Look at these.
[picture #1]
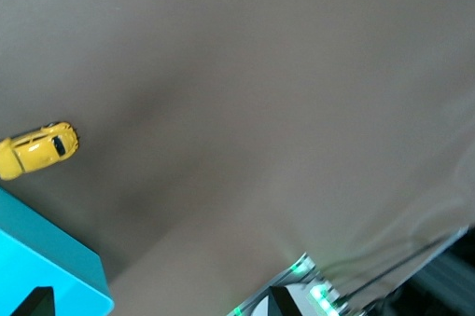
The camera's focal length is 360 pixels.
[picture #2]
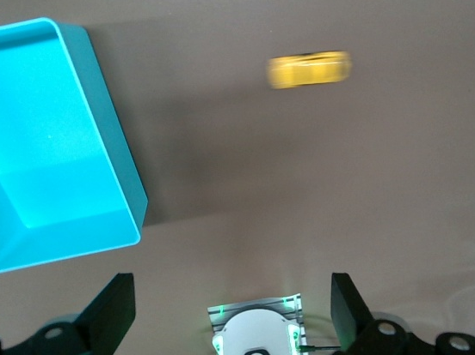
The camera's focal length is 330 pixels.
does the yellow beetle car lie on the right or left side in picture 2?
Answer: Right
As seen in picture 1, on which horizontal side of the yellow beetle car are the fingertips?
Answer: Right
